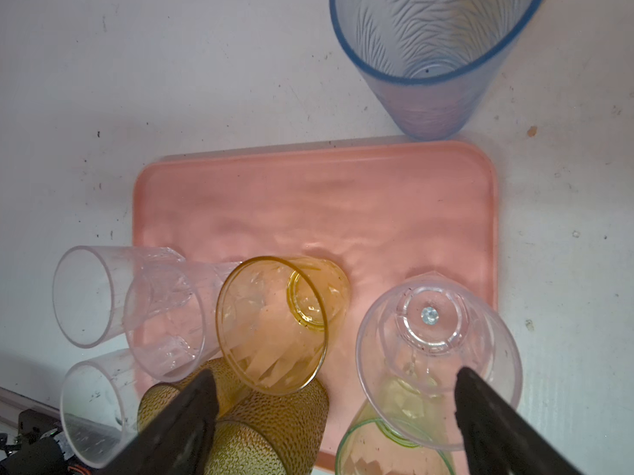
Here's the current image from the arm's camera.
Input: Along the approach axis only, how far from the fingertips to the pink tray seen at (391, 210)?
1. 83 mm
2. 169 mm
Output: 2
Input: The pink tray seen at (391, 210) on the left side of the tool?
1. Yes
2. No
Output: 2
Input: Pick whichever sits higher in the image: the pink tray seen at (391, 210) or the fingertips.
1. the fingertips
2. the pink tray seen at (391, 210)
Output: 2
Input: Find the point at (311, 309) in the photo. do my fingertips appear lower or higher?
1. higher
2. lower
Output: 2
